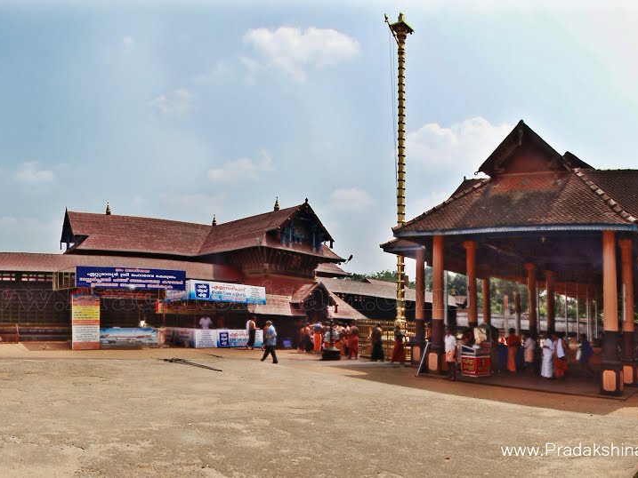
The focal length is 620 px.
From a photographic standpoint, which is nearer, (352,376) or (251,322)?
(352,376)

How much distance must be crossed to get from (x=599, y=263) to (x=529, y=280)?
347 cm

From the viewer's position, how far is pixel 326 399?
1241 cm

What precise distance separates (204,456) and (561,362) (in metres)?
13.7

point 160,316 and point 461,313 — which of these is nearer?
point 160,316

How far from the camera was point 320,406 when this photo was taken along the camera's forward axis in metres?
11.5

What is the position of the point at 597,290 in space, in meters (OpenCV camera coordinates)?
(15.06, 2.78, 34.64)

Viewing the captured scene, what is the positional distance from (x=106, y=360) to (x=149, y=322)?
1157cm

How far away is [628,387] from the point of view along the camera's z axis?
16.8 metres

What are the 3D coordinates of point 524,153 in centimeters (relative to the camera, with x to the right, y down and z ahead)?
(629, -264, 1947)

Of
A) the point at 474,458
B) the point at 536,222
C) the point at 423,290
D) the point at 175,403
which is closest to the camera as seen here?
the point at 474,458

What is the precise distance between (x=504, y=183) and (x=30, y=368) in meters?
14.8

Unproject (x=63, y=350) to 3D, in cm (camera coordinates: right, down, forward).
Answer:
(-1010, 442, 2393)

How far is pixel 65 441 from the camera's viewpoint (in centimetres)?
765

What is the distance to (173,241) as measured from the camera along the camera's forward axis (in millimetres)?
38035

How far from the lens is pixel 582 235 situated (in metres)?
17.3

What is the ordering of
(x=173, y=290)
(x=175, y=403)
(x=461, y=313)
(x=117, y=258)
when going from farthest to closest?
(x=461, y=313), (x=117, y=258), (x=173, y=290), (x=175, y=403)

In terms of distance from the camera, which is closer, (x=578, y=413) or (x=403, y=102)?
(x=578, y=413)

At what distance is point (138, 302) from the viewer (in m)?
30.1

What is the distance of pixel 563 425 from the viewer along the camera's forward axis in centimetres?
1047

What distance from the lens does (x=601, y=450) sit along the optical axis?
339 inches

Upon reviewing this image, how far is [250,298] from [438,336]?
42.2ft

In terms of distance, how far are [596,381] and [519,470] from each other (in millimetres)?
12195
